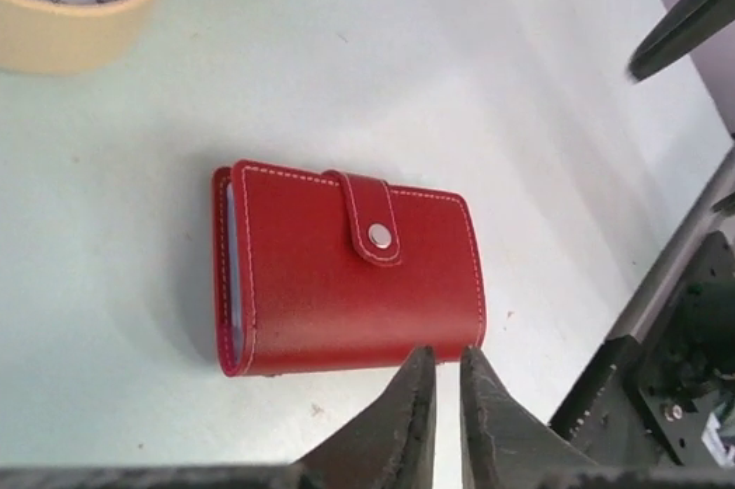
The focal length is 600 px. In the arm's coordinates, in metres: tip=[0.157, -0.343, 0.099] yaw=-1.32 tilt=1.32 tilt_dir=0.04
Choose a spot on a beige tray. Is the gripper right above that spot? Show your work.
Beige tray: pixel (23, 34)
Going straight down, the gripper lands at: (283, 409)
Offset right in the picture: about -0.100 m
Offset up in the picture: about 0.085 m
Picture right, in the arm's axes = (cos(yaw), sin(yaw)) = (cos(-1.32), sin(-1.32)) = (0.248, -0.969)
Picture up, in the arm's axes = (-sin(yaw), cos(yaw)) = (0.969, 0.248)
Move = offset right * picture right + offset up * picture up = -0.100 * (0.248, -0.969) + 0.085 * (0.969, 0.248) = (0.058, 0.118) m
Goal = tip + move = (0.157, -0.343) + (0.058, 0.118) = (0.215, -0.225) m
Distance to move = sqrt(0.058^2 + 0.118^2) = 0.131 m
Lined up (within 0.02 m)? 0.131 >= 0.02, so no
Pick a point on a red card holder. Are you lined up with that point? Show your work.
Red card holder: pixel (348, 280)
Going straight down, the gripper lands at: (283, 409)
Offset right in the picture: about 0.007 m
Offset up in the picture: about 0.043 m
Picture right, in the arm's axes = (cos(yaw), sin(yaw)) = (cos(-1.32), sin(-1.32)) = (0.248, -0.969)
Picture up, in the arm's axes = (-sin(yaw), cos(yaw)) = (0.969, 0.248)
Move = offset right * picture right + offset up * picture up = 0.007 * (0.248, -0.969) + 0.043 * (0.969, 0.248) = (0.043, 0.004) m
Goal = tip + move = (0.157, -0.343) + (0.043, 0.004) = (0.200, -0.339) m
Distance to move = sqrt(0.043^2 + 0.004^2) = 0.043 m
Lined up (within 0.02 m)? 0.043 >= 0.02, so no
